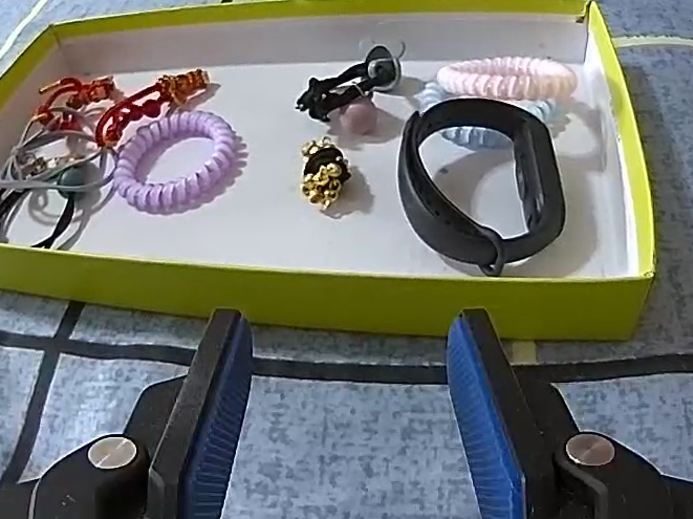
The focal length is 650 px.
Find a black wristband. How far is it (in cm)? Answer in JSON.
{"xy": [439, 222], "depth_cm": 19.6}
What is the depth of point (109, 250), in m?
0.231
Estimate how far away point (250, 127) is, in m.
0.271
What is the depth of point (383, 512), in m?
0.151
